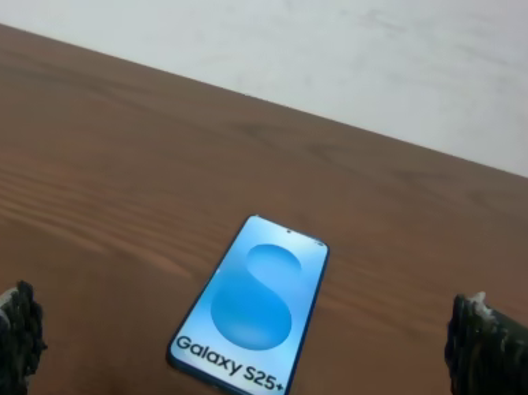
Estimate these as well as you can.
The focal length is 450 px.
- the phone near x=240, y=335 sideways distance from gripper: left 0.5cm
- the phone near x=240, y=335 camera range: 27.9cm
- the phone near x=240, y=335 vert. offset from the tool axis, wrist cam: down 14.6cm
